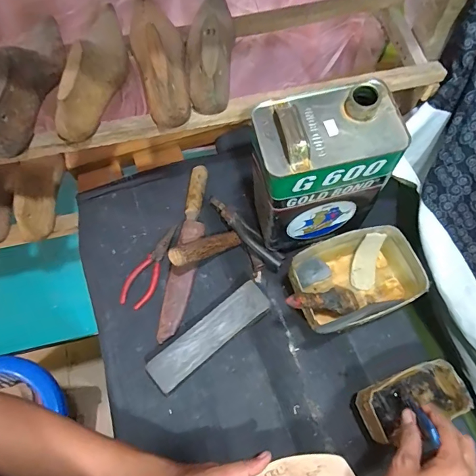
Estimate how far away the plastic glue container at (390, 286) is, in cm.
57.2
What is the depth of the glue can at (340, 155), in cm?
54.5
